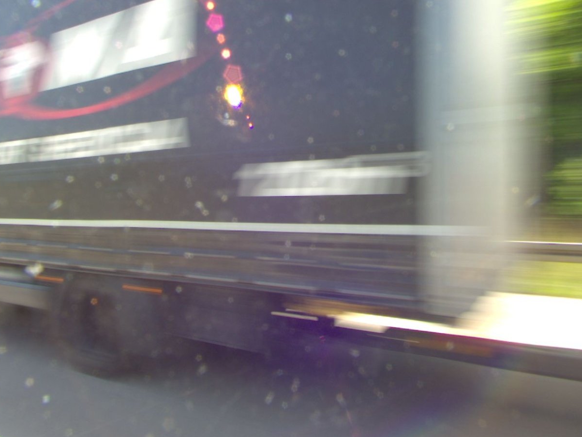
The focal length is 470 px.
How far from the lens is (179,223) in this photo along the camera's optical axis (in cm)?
341

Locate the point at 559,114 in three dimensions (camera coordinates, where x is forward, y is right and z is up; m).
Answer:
(11.21, 6.24, 2.33)

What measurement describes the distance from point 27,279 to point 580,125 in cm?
1134

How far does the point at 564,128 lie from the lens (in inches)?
438

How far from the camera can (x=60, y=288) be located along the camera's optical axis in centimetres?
434

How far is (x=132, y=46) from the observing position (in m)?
3.65

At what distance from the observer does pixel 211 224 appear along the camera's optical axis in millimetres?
3274

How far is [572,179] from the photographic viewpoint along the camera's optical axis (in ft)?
36.2

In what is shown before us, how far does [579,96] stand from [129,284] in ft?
37.0

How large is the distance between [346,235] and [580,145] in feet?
34.1

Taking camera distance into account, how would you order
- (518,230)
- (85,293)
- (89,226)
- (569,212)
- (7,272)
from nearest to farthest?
1. (518,230)
2. (89,226)
3. (85,293)
4. (7,272)
5. (569,212)

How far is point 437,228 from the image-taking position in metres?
2.44

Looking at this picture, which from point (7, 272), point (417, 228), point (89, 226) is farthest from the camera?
point (7, 272)

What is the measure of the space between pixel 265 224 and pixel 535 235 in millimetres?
1522

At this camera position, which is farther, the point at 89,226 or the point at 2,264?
the point at 2,264

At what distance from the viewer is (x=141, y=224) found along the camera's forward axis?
362 centimetres

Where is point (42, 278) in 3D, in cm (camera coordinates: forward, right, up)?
(446, -237, -55)

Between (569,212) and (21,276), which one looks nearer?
(21,276)

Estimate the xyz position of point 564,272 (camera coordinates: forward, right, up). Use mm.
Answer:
(8088, 4511, -839)

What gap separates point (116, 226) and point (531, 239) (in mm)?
2939

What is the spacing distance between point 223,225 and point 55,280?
2.14 meters

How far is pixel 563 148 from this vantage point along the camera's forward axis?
11270mm
